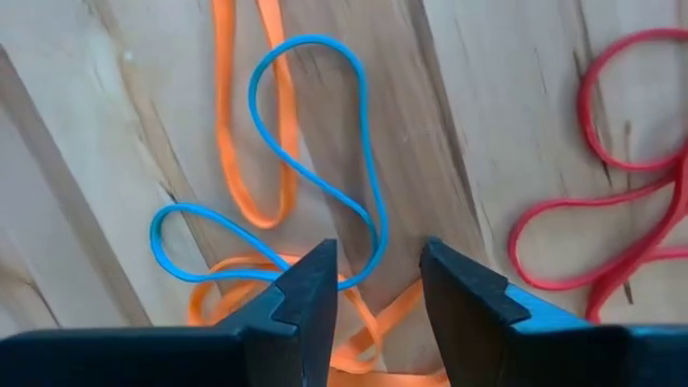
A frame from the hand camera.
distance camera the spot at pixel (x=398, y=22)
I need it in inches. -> Approximately 3.7 inches.
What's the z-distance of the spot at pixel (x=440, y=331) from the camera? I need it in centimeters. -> That's 8.8 centimeters.
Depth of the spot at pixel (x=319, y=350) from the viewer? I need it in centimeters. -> Estimated at 7.4 centimeters.
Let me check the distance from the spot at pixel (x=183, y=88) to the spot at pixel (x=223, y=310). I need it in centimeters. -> Estimated: 8.0 centimeters.
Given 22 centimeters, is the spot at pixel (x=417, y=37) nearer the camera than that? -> yes
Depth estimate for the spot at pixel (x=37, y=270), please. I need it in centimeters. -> It's 14.0 centimeters away.
